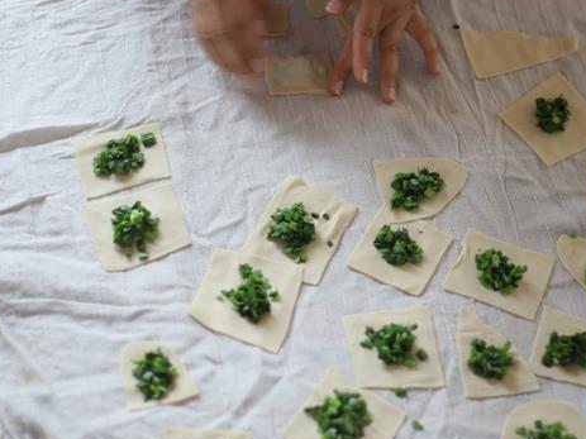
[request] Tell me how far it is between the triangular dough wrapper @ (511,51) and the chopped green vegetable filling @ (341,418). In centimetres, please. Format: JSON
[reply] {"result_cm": 36.4}
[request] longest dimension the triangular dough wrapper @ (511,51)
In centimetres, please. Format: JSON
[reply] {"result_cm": 9.6}
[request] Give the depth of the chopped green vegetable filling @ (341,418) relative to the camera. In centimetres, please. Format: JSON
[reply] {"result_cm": 92.0}
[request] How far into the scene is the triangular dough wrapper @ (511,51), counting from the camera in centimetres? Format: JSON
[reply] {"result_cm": 111.5}
